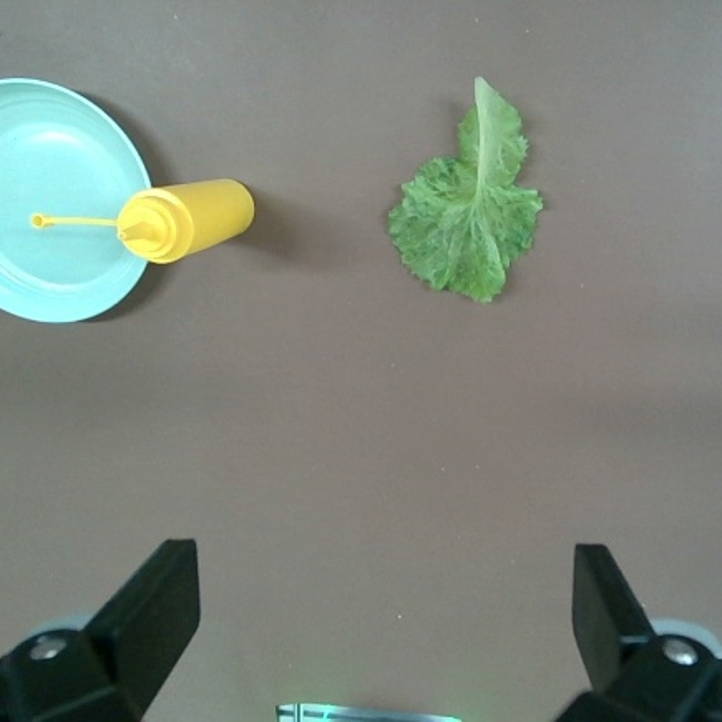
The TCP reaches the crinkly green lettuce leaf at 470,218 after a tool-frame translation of 4.4 centimeters right, 10.5 centimeters up and 37.2 centimeters forward.
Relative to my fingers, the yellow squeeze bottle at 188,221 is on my left.
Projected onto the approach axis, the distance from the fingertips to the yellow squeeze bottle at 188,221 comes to 26.3 centimeters.
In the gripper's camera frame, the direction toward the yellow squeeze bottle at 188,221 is up.
